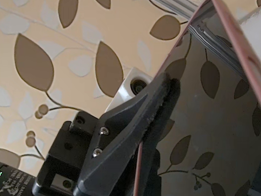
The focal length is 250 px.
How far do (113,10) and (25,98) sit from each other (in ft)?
1.146

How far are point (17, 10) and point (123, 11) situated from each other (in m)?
0.293

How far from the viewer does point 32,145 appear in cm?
70.0

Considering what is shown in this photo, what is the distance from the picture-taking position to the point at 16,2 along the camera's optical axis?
0.740m

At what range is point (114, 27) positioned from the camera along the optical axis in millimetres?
776

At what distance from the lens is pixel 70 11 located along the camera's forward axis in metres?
0.761

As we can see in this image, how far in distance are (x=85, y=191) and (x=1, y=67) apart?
0.641 meters

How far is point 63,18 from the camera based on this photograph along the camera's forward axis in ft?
2.477

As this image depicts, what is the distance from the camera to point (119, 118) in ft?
0.617

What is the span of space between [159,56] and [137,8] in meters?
0.150

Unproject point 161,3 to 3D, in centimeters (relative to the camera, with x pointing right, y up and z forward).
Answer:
(9.8, 25.8, 79.8)

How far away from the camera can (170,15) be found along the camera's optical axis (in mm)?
808

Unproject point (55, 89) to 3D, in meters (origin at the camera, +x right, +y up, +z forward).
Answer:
(-0.209, 0.016, 0.728)

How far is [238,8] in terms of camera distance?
0.704m

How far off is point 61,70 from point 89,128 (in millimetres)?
558

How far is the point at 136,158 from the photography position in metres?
0.171

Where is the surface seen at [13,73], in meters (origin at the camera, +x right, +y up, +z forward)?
(-0.320, 0.056, 0.716)
